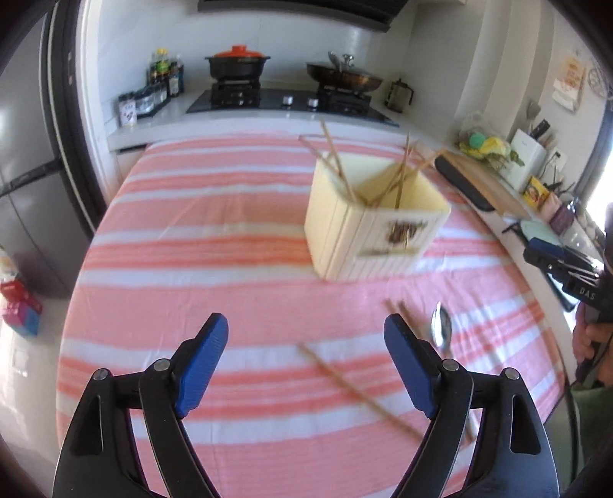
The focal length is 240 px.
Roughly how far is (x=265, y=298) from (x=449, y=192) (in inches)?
23.26

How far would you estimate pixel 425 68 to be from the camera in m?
0.772

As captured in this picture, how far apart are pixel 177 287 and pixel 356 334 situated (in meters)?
0.227

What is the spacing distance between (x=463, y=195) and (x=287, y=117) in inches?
21.72

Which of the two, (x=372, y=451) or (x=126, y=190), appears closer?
(x=372, y=451)

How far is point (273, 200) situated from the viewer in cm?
40.5

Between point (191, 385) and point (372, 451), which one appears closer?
point (191, 385)

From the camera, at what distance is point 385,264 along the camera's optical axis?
30.0 cm

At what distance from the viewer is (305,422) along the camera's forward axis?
0.191 m

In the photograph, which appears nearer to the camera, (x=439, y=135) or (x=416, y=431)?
(x=416, y=431)

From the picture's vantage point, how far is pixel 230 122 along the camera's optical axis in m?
0.554

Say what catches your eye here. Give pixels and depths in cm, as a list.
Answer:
- cream utensil box (373, 226): 23.9 cm
- metal spoon (441, 331): 26.5 cm
- loose chopstick (356, 390): 21.9 cm
- pink striped cloth (192, 244): 31.2 cm

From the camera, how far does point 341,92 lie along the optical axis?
2.496 ft

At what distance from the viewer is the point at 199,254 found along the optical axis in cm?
30.4

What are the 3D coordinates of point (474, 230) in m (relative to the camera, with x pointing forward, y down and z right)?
(0.467, -0.058, 0.413)

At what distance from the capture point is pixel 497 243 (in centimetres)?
45.4

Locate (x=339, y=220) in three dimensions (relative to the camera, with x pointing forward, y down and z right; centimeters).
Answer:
(24.2, -3.4, 3.6)

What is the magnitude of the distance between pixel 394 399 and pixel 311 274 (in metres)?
0.192
